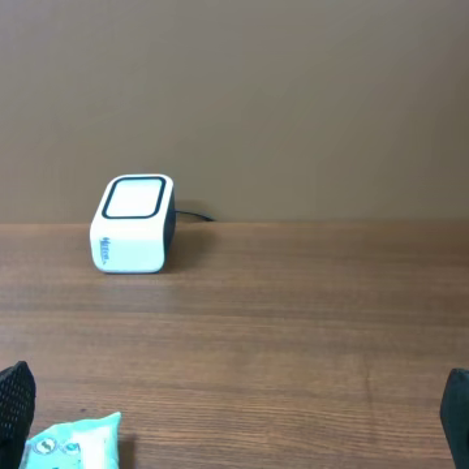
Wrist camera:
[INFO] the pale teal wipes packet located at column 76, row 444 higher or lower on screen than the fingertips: Lower.
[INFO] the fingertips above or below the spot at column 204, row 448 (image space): Above.
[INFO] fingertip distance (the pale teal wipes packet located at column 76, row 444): 22.7 centimeters.
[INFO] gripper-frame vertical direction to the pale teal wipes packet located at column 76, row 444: Down.
